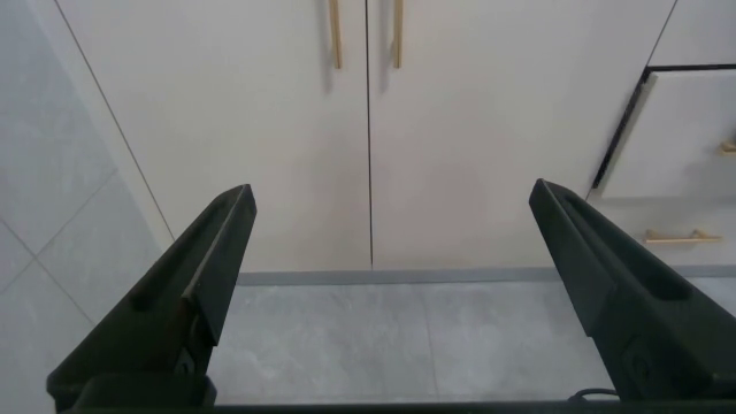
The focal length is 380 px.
The camera's distance to the pale cabinet doors at (460, 138) comes out to 61.8 cm.
Looking through the camera, the point at (243, 101) is about 57.2 cm away.
A string stretched from the point at (148, 93) to the point at (68, 285) would measure 30.9 cm.
